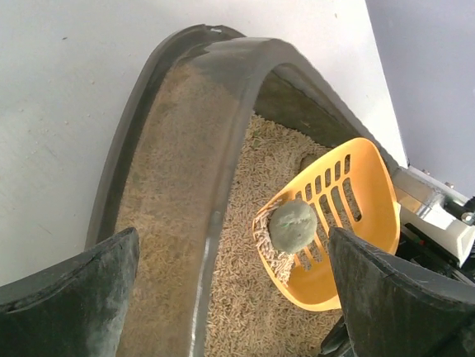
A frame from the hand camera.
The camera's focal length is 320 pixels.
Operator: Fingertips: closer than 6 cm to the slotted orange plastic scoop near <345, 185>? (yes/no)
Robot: no
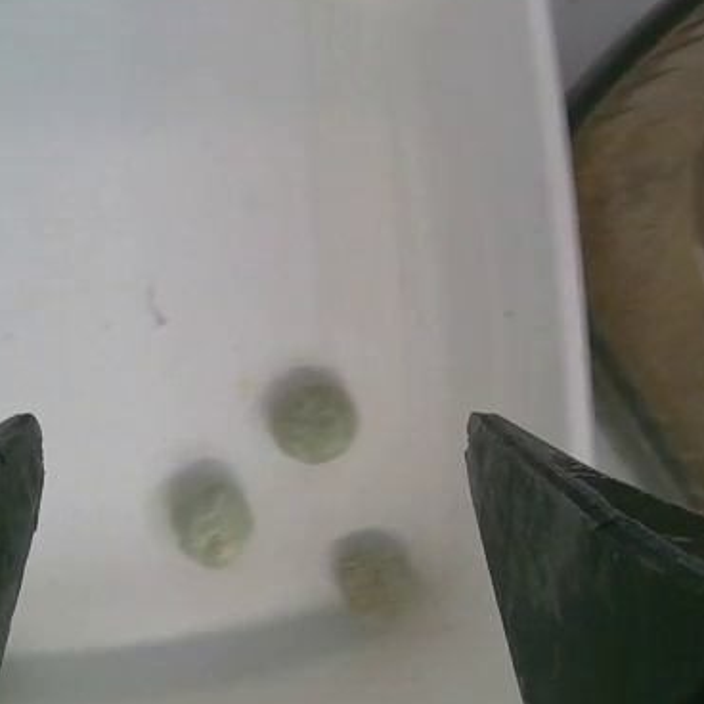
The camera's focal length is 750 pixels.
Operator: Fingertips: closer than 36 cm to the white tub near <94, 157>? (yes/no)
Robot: yes
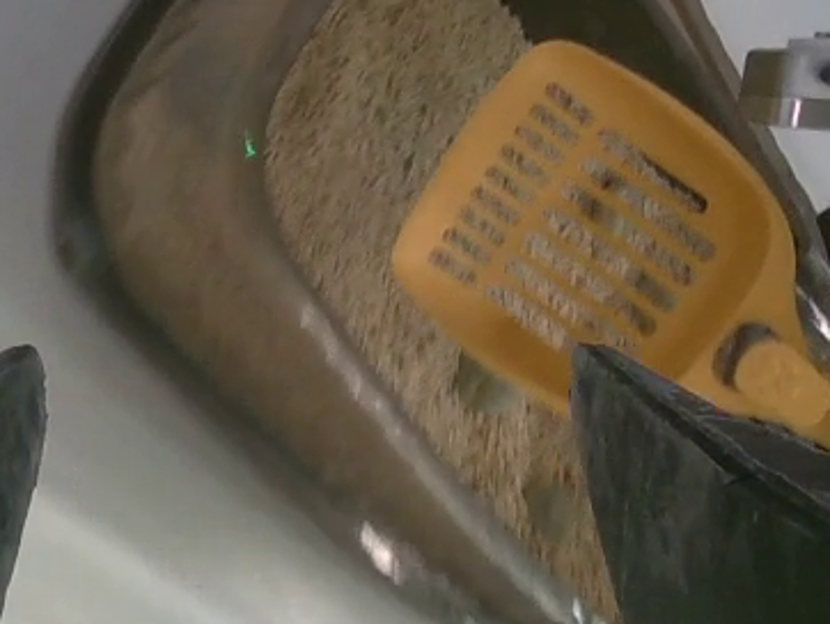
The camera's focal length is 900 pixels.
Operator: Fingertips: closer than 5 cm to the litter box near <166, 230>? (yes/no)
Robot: no
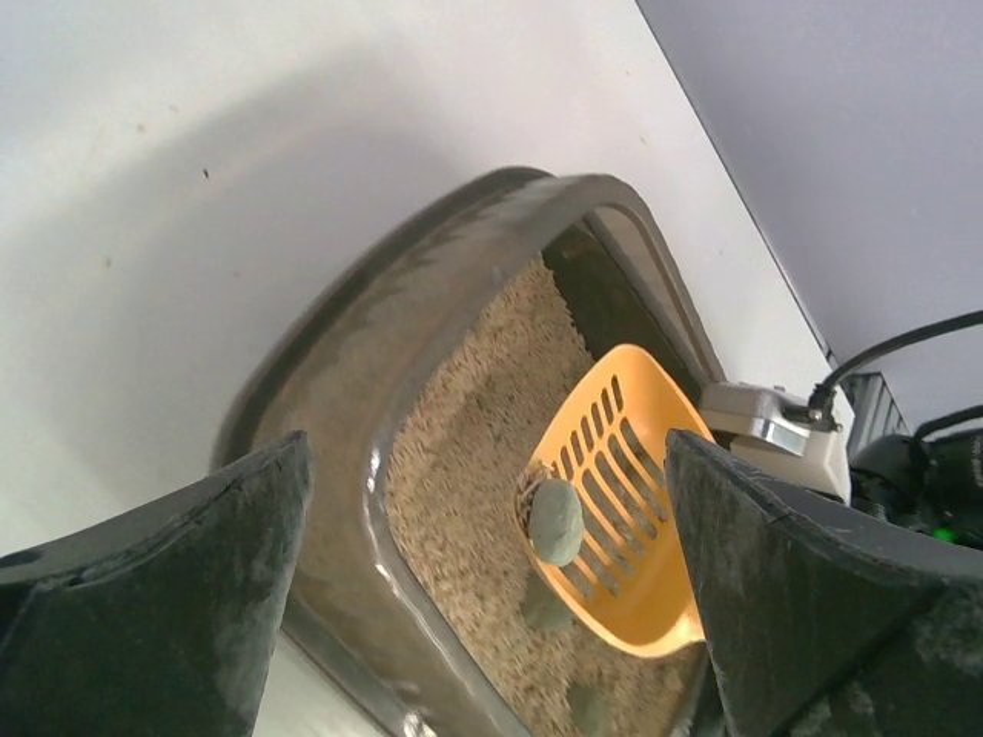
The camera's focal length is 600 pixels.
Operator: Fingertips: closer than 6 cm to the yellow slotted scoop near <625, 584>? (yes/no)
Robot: no
